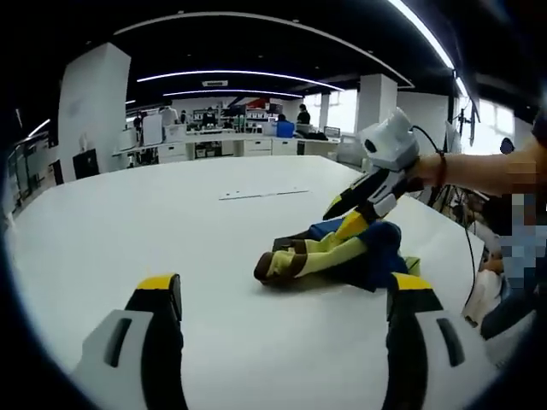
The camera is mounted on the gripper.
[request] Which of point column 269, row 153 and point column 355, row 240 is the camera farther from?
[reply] Point column 269, row 153
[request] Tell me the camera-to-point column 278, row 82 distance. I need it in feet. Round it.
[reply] ~19 ft
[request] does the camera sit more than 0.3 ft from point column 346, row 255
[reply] Yes
